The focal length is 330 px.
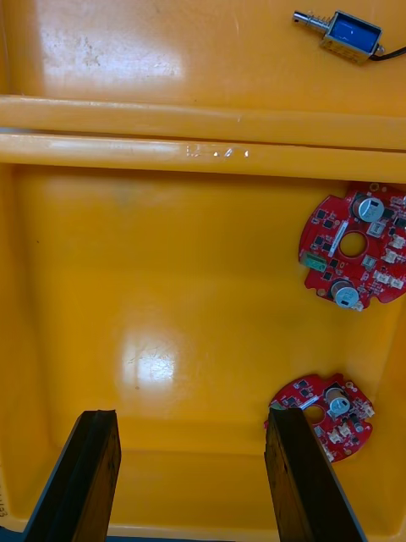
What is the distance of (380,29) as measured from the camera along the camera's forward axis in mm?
191

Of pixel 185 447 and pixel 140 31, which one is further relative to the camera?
pixel 185 447

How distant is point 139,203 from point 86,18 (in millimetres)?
118

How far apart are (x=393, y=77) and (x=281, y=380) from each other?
0.242 meters

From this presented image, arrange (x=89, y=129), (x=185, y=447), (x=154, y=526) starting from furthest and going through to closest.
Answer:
(x=185, y=447), (x=154, y=526), (x=89, y=129)

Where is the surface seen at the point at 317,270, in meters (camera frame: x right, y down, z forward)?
(0.091, 0.006, 0.247)

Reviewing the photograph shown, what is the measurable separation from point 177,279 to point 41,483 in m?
0.229

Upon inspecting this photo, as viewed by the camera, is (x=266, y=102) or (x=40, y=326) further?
(x=40, y=326)

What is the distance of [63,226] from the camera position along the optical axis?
247 mm

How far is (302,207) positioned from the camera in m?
0.240

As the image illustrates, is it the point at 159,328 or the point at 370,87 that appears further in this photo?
the point at 159,328

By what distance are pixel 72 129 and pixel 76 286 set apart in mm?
134

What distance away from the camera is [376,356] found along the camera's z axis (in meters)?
0.280

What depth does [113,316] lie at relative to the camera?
27.2cm

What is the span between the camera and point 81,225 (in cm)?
24.7

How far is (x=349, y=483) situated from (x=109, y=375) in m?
0.241

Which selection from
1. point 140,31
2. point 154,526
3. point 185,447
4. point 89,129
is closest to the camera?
point 89,129

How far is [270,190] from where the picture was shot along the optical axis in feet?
0.776

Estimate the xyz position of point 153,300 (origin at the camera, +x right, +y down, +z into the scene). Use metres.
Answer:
(-0.033, 0.030, 0.267)

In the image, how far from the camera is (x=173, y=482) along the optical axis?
0.300 metres

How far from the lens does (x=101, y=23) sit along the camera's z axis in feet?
0.669

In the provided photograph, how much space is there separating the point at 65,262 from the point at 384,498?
32.8 centimetres

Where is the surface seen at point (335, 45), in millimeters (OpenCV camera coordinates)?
(85, -131, 198)
